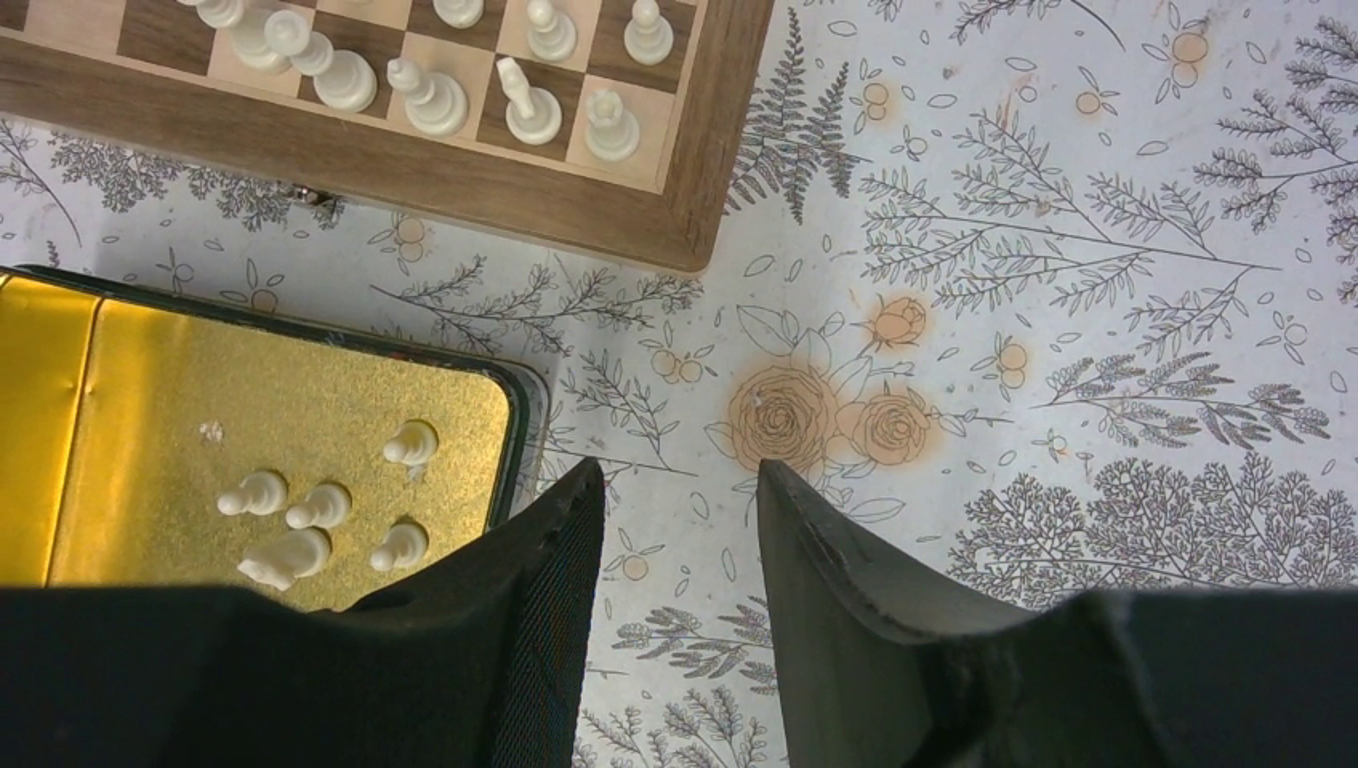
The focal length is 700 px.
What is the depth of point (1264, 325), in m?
0.26
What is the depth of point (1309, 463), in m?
0.26
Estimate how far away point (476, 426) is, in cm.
25.3
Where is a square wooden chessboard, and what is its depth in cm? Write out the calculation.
Pixel: (120, 71)
Edges: (93, 136), (737, 136)
Apparent size = 737 - 93 = 644 px
True size ~ 21.6 cm
Depth = focal length * true size / apparent size = 700 * 21.6 / 644 = 23.5 cm
